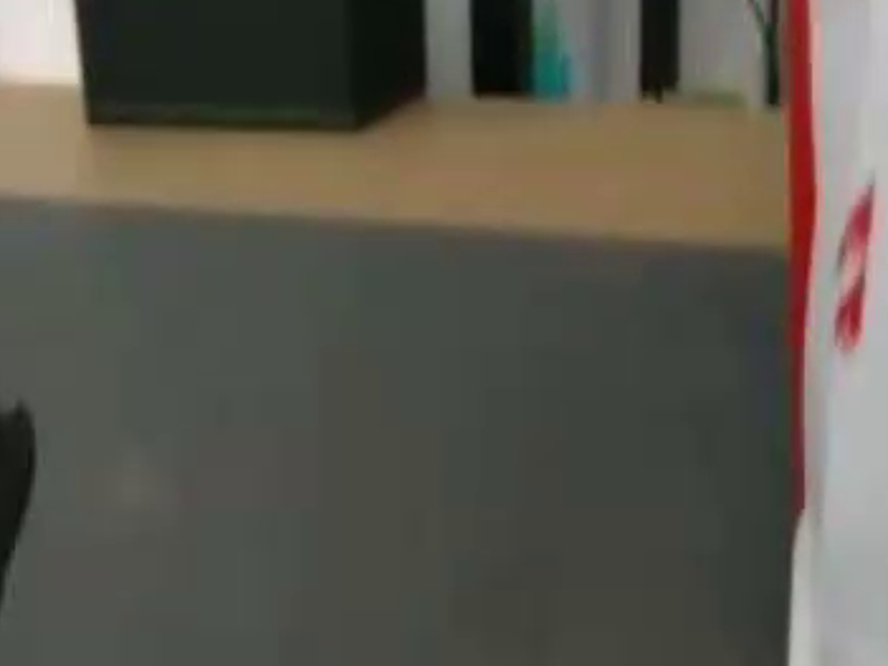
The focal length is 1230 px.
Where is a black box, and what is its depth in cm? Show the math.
Location: (216, 13)
Edge pixels: (79, 26), (423, 16)
Apparent size = sqrt((423 - 79)**2 + (26 - 16)**2) = 344 px
Actual size ~ 23.0 cm
Distance from the camera = focal length * actual size / apparent size = 1230 * 23.0 / 344 = 82.2 cm
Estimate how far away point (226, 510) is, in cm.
38.3
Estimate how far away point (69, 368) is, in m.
0.484
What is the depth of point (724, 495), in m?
0.372
